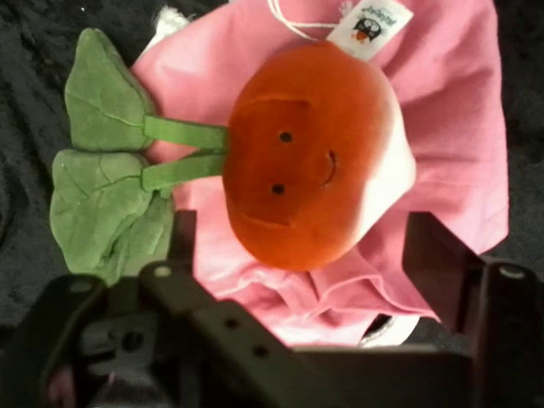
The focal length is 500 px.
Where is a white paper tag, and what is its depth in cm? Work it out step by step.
Pixel: (370, 25)
Edges: (353, 9), (386, 42)
Span in the image = sqrt((386 - 353)^2 + (42 - 9)^2) = 47 px
Actual span ≈ 1.8 cm
Distance from the camera = focal length * actual span / span in the image = 500 * 1.8 / 47 = 19.1 cm
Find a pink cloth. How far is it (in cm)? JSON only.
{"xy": [319, 305], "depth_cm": 22.4}
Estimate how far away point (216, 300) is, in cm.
10.2
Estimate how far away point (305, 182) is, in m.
0.166
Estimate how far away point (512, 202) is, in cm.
26.2
